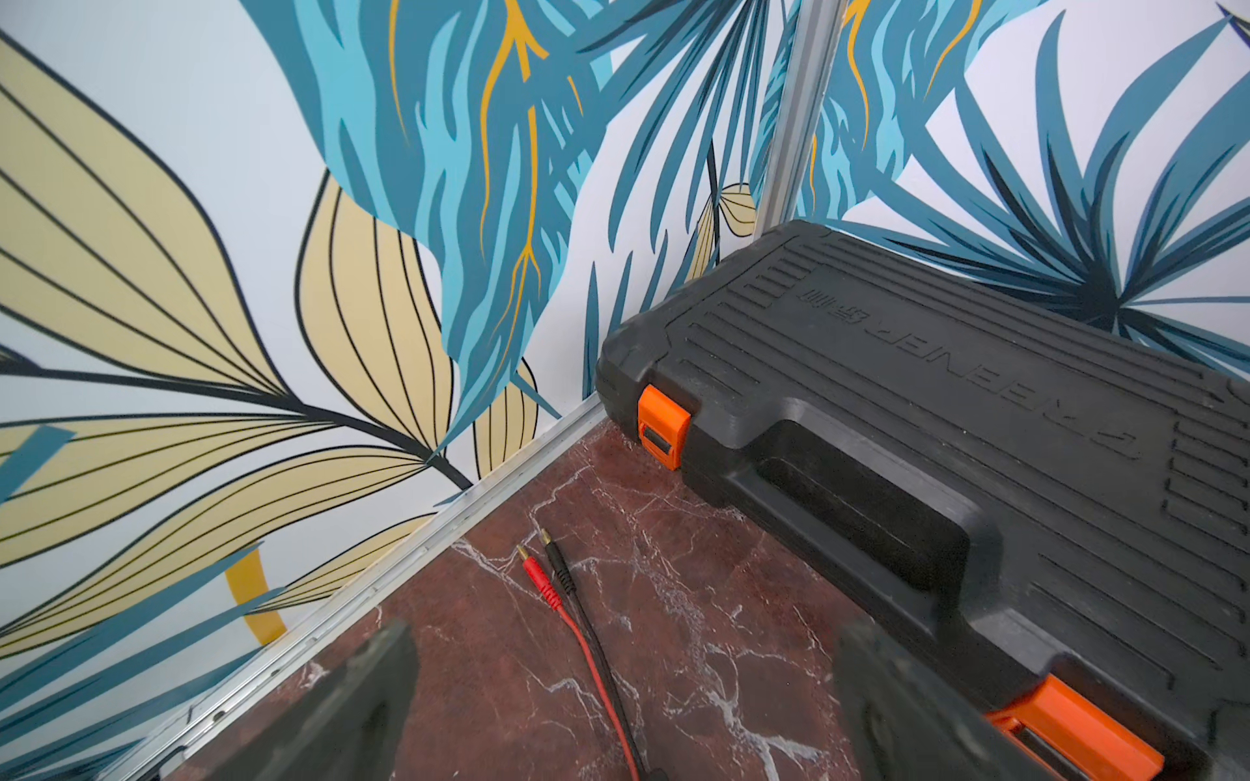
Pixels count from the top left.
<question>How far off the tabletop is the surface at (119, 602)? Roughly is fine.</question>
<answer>~49mm</answer>
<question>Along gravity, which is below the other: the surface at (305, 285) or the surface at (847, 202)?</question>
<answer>The surface at (847, 202)</answer>
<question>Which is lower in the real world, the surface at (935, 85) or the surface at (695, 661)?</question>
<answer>The surface at (695, 661)</answer>
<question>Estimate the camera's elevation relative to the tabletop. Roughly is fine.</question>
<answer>~268mm</answer>
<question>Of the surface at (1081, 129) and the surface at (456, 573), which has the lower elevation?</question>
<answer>The surface at (456, 573)</answer>
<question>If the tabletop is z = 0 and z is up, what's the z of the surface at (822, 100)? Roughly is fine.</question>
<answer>~142mm</answer>
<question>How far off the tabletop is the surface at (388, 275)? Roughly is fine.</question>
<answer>~141mm</answer>
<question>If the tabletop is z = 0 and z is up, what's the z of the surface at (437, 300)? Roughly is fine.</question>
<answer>~116mm</answer>
